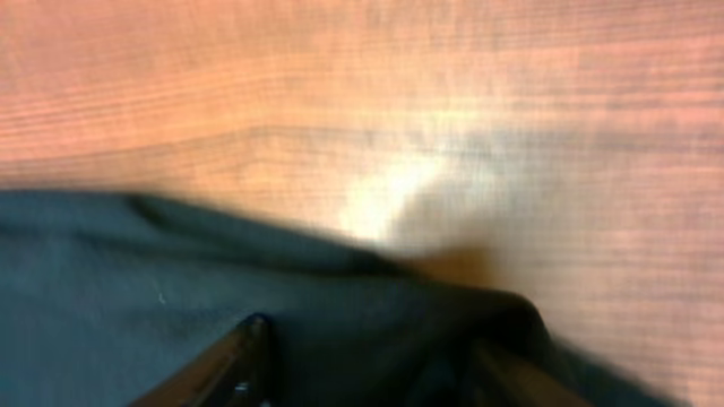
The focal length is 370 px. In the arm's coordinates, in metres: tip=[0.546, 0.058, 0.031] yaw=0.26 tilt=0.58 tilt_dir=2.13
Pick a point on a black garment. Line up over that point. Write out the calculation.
Black garment: pixel (137, 273)
Where the gripper would land: (371, 321)
Gap right in the picture ≈ -0.096 m
Gap up in the picture ≈ 0.012 m
Picture right, in the arm's axes = (cos(yaw), sin(yaw)) = (cos(0.26), sin(0.26)) = (0.966, 0.257)
Picture up, in the arm's axes = (-sin(yaw), cos(yaw)) = (-0.257, 0.966)
Move = gap right × picture right + gap up × picture up = -0.096 × (0.966, 0.257) + 0.012 × (-0.257, 0.966) = (-0.096, -0.013) m
Goal = tip + move = (0.546, 0.058) + (-0.096, -0.013) = (0.450, 0.045) m
Length of the move = √((-0.096)² + (-0.013)²) = 0.097 m
Lined up to begin with (within 0.02 m)? 0.097 ≥ 0.02, so no
